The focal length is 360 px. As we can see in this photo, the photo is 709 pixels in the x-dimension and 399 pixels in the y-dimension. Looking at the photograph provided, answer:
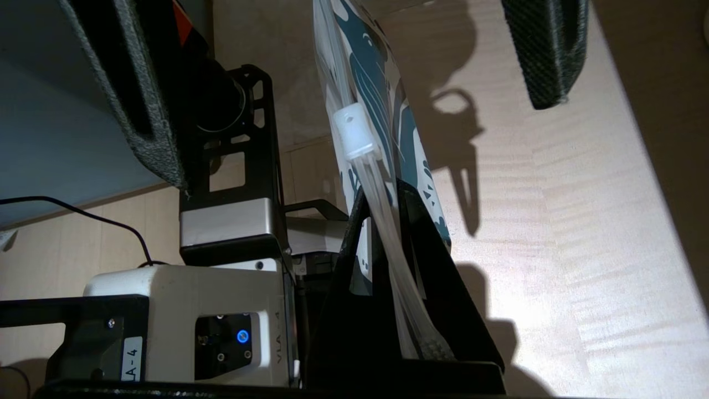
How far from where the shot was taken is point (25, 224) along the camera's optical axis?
1553mm

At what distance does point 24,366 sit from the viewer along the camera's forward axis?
4.358 ft

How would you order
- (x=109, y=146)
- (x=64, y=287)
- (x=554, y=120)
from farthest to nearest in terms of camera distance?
(x=64, y=287) → (x=109, y=146) → (x=554, y=120)

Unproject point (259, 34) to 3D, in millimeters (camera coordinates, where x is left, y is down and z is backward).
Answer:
(397, -678, -1467)

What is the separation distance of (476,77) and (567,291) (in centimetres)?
19.3

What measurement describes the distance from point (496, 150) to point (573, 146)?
0.059 meters

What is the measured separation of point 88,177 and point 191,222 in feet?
3.238

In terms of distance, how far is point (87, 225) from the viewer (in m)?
1.439

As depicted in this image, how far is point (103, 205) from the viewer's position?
143.7 cm

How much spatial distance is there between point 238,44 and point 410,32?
1349 millimetres

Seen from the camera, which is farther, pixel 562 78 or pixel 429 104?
pixel 429 104

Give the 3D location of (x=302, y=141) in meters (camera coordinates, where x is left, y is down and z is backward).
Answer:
(0.189, -0.202, -1.257)

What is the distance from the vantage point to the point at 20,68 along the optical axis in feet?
2.480

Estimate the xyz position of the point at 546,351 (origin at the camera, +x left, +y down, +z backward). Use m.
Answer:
(-0.137, 0.109, -0.253)

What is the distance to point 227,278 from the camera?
13.93 inches

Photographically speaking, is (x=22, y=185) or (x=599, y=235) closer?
(x=599, y=235)

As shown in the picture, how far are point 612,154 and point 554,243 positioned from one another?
0.083m

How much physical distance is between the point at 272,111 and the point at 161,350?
40.0 centimetres

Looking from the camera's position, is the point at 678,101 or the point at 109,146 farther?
the point at 109,146

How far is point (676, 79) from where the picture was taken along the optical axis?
10.95 inches

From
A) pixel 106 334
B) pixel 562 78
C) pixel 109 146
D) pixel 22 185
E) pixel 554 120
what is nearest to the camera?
pixel 562 78

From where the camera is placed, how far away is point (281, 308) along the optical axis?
0.466 m

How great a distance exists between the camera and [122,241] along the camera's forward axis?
1.365 meters
